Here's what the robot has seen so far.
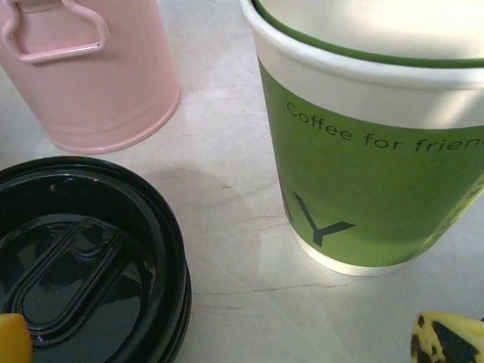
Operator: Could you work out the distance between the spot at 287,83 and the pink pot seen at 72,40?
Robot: 4.6 inches
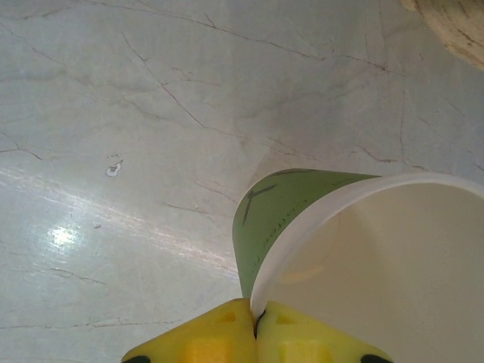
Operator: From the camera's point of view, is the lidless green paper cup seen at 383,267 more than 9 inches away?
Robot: nope
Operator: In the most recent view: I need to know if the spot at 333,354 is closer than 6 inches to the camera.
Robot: yep
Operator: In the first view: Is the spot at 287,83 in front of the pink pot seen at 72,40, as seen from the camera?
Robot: yep
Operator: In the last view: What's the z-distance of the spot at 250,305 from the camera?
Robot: 3.3 inches
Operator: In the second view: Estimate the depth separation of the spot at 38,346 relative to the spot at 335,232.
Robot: 1.3 inches
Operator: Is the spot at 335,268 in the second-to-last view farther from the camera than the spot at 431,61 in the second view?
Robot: nope
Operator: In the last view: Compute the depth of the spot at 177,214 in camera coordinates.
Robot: 7.9 inches
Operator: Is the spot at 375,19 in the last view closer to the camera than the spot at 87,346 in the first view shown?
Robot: nope
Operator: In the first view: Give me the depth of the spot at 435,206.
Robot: 4.4 inches
